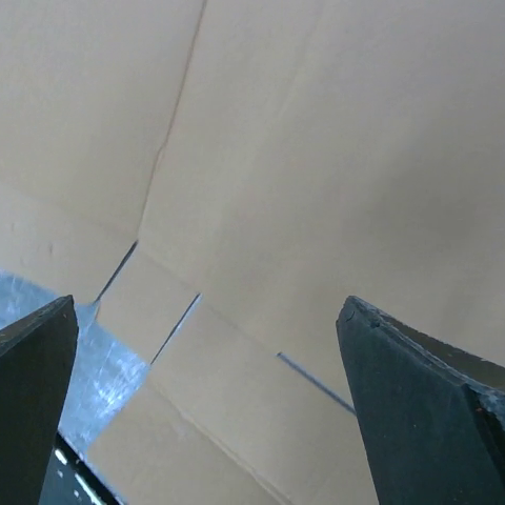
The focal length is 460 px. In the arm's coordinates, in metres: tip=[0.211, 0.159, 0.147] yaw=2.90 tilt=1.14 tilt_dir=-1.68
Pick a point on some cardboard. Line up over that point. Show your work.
Cardboard: at (388, 152)
Where the gripper would land: (272, 330)
Error right in the image ≈ 0.075 m
Error up in the image ≈ 0.103 m
Image right, in the arm's axes = (cos(yaw), sin(yaw)) = (cos(2.90), sin(2.90)) = (-0.971, 0.239)
Image up, in the arm's axes = (-sin(yaw), cos(yaw)) = (-0.239, -0.971)
Move = error right × image right + error up × image up = 0.075 × (-0.971, 0.239) + 0.103 × (-0.239, -0.971) = (-0.097, -0.082) m
Goal = tip + move = (0.211, 0.159) + (-0.097, -0.082) = (0.114, 0.077) m
Length of the move = √((-0.097)² + (-0.082)²) = 0.127 m
Lined up already (within 0.02 m)? 0.127 ≥ 0.02, so no
